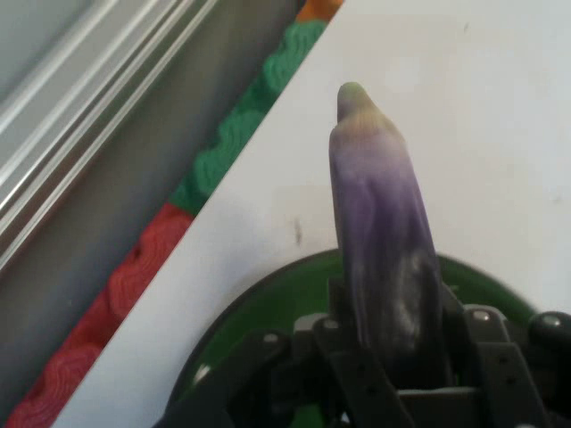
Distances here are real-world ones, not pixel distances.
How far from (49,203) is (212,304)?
0.662 ft

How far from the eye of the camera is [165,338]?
315mm

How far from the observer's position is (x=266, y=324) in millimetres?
296

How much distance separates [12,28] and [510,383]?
1.352 ft

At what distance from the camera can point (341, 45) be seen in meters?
0.39

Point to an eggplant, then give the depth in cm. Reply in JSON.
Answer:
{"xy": [384, 242], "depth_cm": 14.7}

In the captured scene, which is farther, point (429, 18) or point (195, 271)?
point (429, 18)

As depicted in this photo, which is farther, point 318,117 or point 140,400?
point 318,117

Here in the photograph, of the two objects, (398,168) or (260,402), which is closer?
(260,402)

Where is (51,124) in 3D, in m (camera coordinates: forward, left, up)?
(0.415, 0.179, 0.068)

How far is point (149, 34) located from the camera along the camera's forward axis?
45.3cm

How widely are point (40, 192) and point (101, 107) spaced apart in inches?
3.26

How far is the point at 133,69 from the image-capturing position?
1.485 ft

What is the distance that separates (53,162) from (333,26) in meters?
0.24

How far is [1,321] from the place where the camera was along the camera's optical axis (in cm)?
46.5

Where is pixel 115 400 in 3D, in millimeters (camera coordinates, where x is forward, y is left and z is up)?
(302, 95, -104)

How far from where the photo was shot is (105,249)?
0.56 m

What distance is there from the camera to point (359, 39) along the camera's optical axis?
1.293 feet
